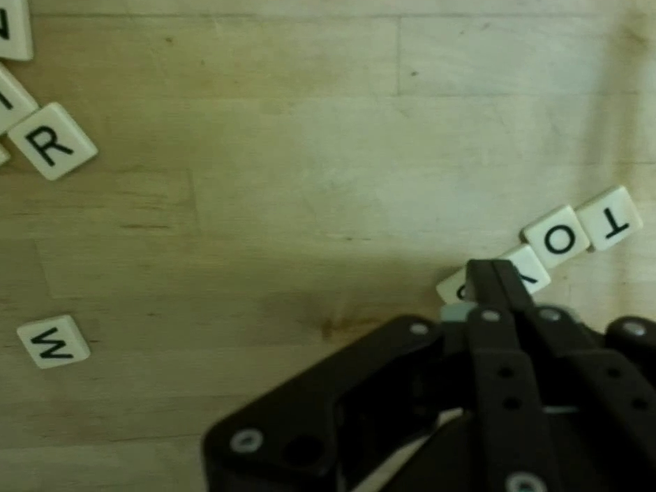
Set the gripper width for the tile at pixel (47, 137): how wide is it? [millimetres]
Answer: 19 millimetres
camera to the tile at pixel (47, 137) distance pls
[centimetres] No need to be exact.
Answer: 16 centimetres
